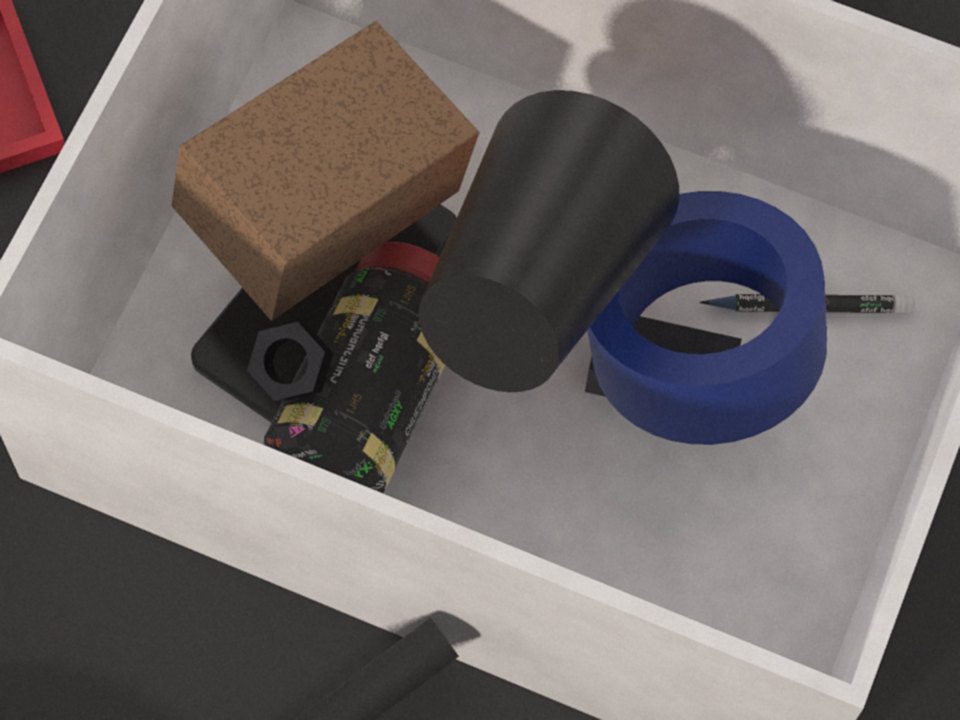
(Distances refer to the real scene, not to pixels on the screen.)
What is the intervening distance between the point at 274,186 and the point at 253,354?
0.08 metres

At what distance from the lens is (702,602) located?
3.728ft

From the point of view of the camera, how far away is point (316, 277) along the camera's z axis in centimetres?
111.1

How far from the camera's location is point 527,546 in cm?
114.5

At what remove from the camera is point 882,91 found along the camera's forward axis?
3.628 ft

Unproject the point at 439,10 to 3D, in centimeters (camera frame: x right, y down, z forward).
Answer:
(-2.0, -17.5, 120.5)

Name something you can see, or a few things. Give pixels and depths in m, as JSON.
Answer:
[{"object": "cup", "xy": [546, 237], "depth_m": 0.991}, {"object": "pen", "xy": [832, 303], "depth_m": 1.188}]

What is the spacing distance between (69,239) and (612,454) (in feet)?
0.93

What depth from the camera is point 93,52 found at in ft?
4.09

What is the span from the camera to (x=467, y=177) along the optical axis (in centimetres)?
122.0

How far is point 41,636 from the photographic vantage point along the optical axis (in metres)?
1.13

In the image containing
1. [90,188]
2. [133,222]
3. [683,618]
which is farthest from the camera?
[133,222]

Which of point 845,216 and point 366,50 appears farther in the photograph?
point 845,216

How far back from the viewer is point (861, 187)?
1.19 m

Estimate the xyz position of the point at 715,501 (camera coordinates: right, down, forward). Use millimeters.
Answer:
(113, 68, 1156)

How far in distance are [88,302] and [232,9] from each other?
0.16 meters

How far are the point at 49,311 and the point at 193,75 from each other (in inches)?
5.79
